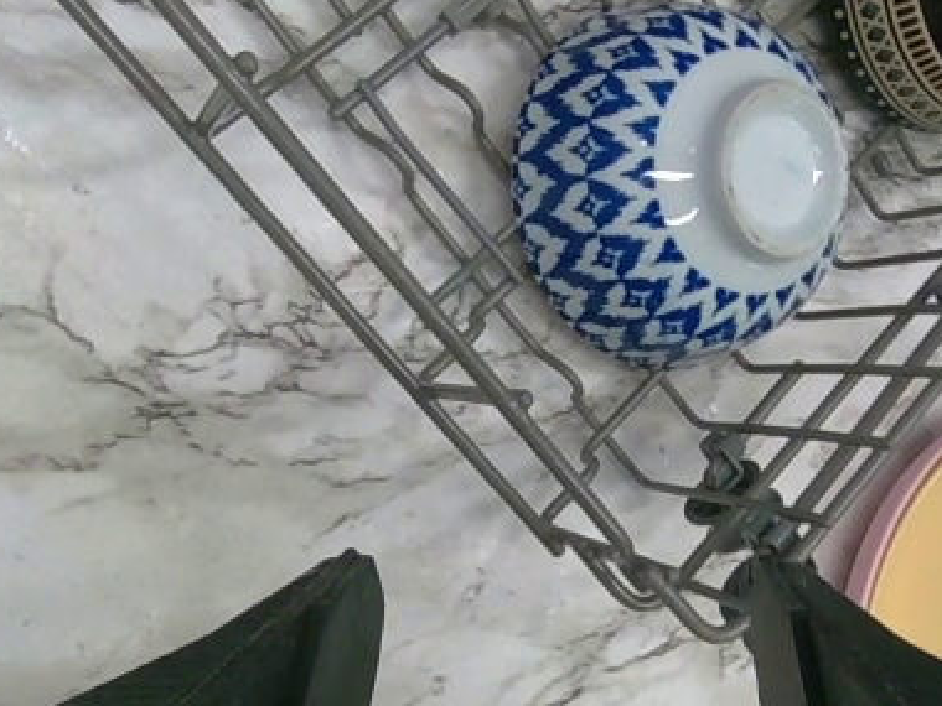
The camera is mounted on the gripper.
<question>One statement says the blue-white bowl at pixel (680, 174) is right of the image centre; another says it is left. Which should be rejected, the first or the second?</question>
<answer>the second</answer>
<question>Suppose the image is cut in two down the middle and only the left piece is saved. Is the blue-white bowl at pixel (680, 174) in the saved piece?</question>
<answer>no</answer>
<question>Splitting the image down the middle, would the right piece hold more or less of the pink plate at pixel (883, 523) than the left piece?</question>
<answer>more</answer>
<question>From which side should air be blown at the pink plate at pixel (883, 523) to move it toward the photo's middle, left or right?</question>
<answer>right</answer>
